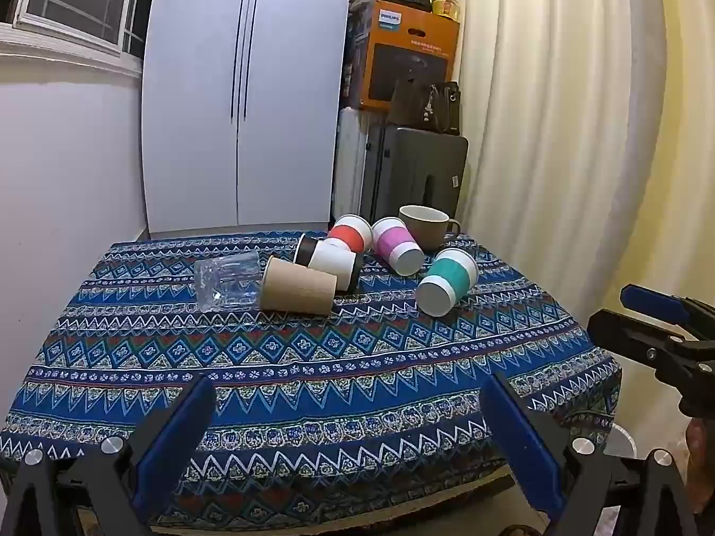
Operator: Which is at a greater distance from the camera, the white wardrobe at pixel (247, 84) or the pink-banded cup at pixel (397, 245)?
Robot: The white wardrobe is further away.
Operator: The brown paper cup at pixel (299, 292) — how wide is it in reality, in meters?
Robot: About 0.058 m.
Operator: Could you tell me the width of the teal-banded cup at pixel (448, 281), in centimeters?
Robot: My estimate is 6.1 cm.
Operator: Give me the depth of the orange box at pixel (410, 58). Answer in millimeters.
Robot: Depth: 1166 mm.
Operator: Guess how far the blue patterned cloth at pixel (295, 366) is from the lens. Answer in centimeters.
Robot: The depth is 32.8 cm.
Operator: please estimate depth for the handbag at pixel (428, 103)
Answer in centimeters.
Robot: About 111.4 cm.
